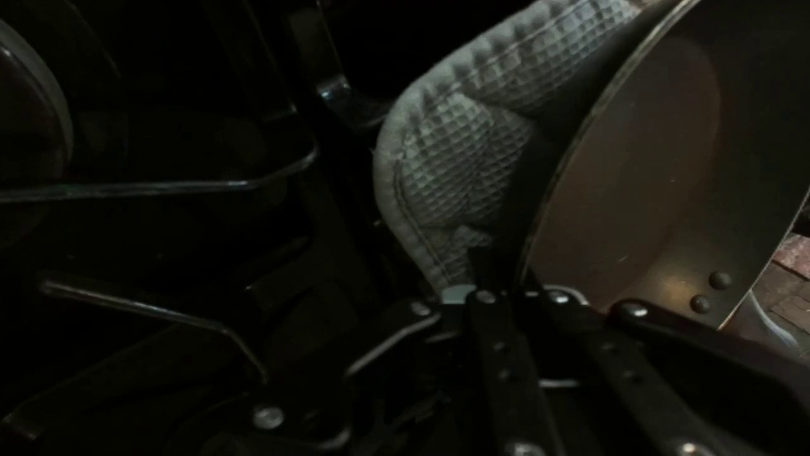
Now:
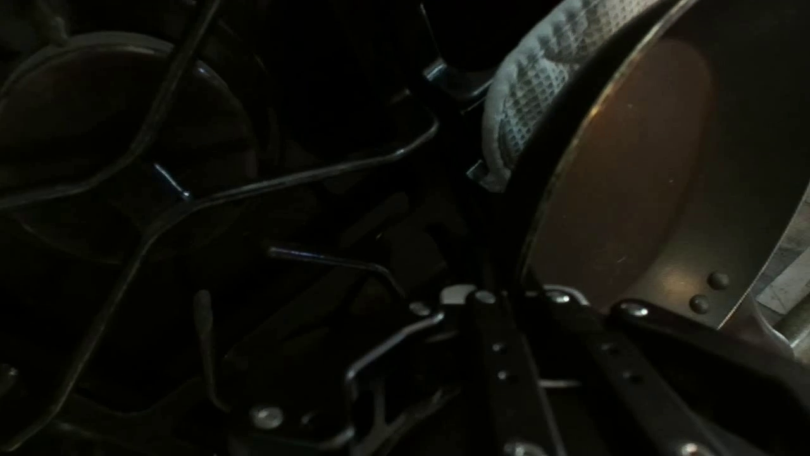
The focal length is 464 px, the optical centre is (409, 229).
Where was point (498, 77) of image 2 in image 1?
[398, 106]
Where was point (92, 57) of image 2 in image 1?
out of view
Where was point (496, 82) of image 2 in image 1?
[394, 111]
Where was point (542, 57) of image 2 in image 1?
[457, 91]
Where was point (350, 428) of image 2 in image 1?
on the gripper
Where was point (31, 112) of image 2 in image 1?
out of view
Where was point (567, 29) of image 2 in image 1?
[493, 62]
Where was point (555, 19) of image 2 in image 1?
[478, 48]
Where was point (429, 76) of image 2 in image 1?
[325, 94]
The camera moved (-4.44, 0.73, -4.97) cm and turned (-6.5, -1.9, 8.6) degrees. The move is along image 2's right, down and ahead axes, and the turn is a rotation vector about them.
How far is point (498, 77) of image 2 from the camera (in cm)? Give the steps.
Same point in image 1: (398, 106)
Lens distortion: small
Without the rotation = (398, 106) rotated by (6.5, 1.9, -8.6) degrees = (390, 50)
Parallax in x = 390 - 498 = -108 px
Pixels from centre = 390 - 409 = -19 px
Depth = (focal length * move right - pixels from centre * move ahead) / parallax = (464 * (-4.44) - (-19) * (-4.97)) / (-108) = (-2060.16 - 94.43) / (-108) = -2154.59 / (-108) = 19.9 cm
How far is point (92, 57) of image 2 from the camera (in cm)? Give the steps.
Same point in image 1: out of view, so can't triangulate
Estimated depth ≈ 15.5 cm
